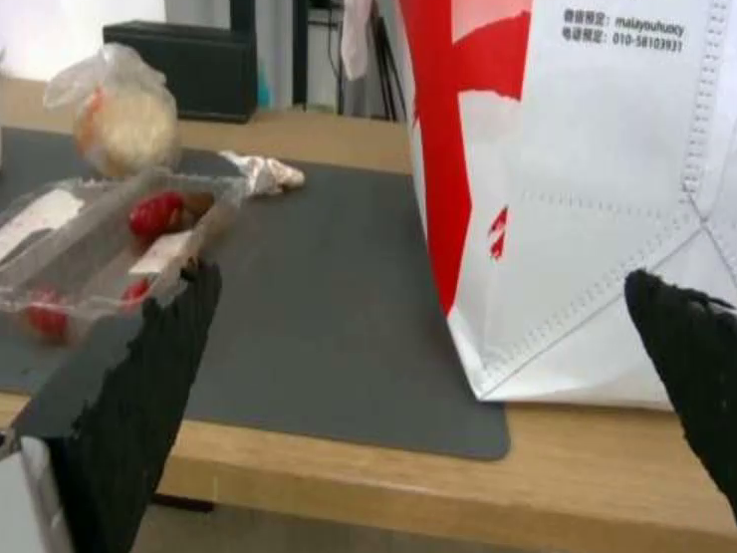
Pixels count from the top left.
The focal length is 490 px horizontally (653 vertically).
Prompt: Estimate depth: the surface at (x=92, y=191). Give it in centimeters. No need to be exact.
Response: Roughly 45 cm from the viewpoint.

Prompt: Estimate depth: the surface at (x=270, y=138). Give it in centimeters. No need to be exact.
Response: Roughly 70 cm from the viewpoint.

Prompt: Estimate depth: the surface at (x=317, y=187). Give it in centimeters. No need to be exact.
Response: Roughly 56 cm from the viewpoint.

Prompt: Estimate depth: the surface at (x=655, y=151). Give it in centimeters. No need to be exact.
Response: Roughly 24 cm from the viewpoint.

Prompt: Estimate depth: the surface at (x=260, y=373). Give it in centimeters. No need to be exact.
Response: Roughly 31 cm from the viewpoint.

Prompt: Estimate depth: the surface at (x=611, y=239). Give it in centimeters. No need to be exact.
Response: Roughly 25 cm from the viewpoint.

